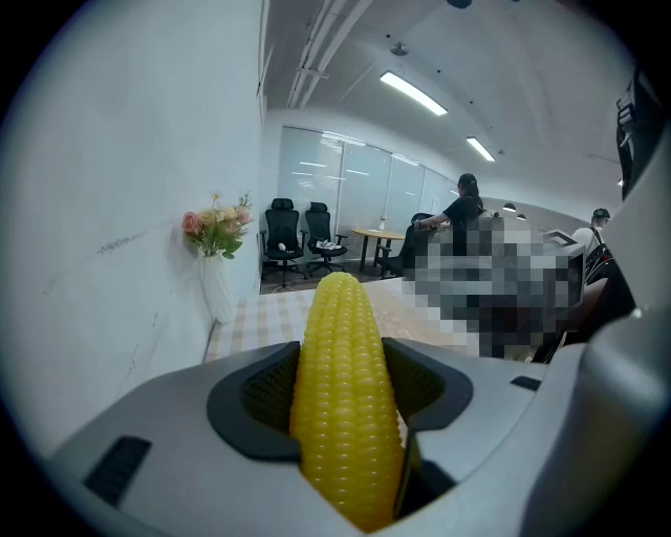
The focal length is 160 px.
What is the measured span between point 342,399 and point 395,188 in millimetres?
3808

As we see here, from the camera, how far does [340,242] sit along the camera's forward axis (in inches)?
111.62

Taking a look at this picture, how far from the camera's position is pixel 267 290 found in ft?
6.640

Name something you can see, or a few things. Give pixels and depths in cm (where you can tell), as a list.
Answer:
- seated person (457, 220)
- corn cob (343, 388): 7.3 cm

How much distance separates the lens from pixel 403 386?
7.3 cm

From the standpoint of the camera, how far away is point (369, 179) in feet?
9.443

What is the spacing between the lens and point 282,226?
2379 mm

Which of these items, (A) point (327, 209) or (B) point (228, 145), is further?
(A) point (327, 209)

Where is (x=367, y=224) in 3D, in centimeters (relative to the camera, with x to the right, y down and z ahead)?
(66.4, -88.5, 322.7)

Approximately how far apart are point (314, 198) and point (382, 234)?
1.334m

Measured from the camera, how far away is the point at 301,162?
232.8 cm

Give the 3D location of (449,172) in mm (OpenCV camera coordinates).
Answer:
(3195, -2667, 3502)

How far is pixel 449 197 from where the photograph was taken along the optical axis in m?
3.890

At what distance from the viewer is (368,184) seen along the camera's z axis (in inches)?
114.40

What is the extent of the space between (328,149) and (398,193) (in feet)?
5.894

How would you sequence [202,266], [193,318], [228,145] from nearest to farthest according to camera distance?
1. [193,318]
2. [202,266]
3. [228,145]

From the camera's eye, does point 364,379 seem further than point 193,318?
No

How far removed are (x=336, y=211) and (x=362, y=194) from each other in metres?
0.649
